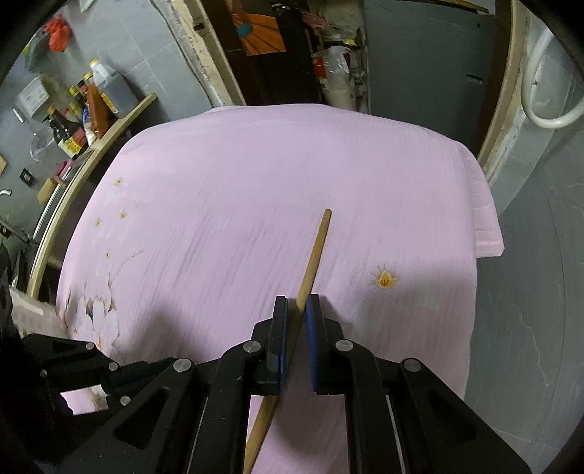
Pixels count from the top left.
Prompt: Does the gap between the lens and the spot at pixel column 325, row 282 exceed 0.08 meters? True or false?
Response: true

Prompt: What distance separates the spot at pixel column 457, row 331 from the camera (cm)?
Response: It's about 9.6 centimeters away.

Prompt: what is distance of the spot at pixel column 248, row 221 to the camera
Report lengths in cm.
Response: It's about 15.5 centimeters away.

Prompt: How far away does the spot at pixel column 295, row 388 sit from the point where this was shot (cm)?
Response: Roughly 10.4 centimeters from the viewpoint.

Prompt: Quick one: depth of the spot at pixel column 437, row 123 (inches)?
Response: 25.7 inches or so.

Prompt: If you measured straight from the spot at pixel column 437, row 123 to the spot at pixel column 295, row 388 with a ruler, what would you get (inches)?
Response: Around 38.1 inches, point to point.

